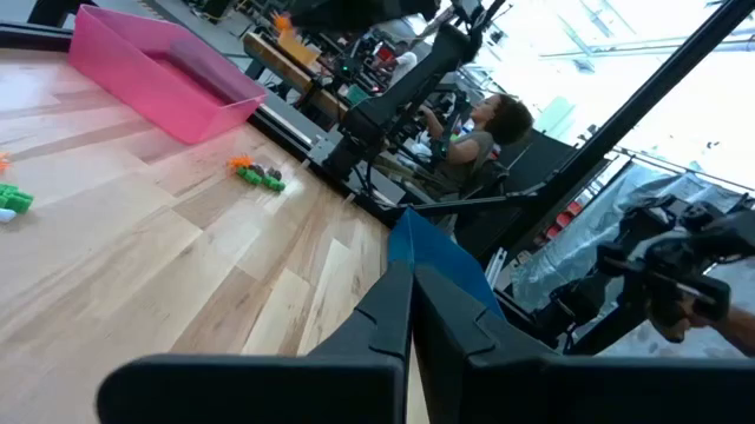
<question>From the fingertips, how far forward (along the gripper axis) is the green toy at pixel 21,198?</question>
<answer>15.2 cm.</answer>
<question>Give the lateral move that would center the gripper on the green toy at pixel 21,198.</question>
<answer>25.8 cm to the left.</answer>
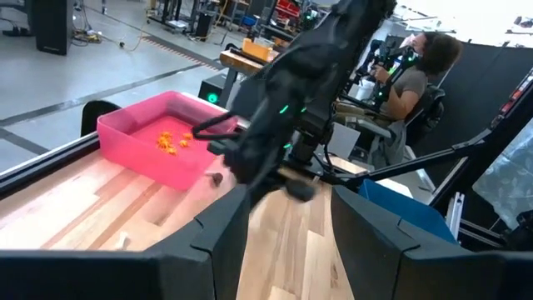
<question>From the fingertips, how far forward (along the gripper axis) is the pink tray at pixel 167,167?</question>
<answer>31.5 cm.</answer>
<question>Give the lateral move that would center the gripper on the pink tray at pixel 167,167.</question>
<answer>17.8 cm to the left.</answer>
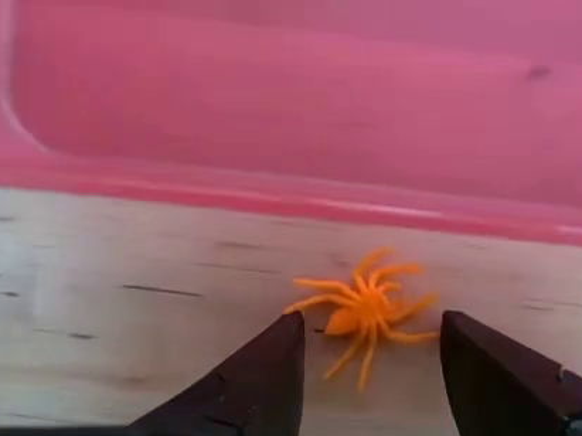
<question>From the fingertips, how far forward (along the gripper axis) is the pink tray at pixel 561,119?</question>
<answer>1.7 cm.</answer>
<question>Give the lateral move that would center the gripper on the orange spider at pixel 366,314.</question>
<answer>0.3 cm to the left.</answer>
